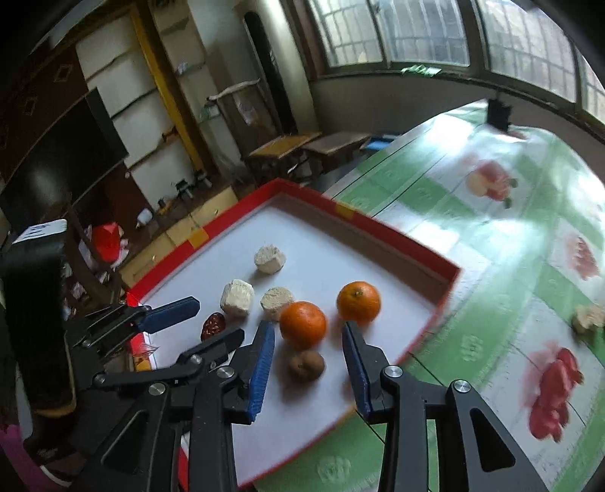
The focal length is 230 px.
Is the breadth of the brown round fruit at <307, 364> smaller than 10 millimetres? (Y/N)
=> N
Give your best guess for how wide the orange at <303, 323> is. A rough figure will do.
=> Best guess: 32 millimetres.
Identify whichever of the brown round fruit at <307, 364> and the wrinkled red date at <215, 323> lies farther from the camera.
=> The wrinkled red date is deeper.
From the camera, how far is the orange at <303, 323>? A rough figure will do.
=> That's 154 millimetres.
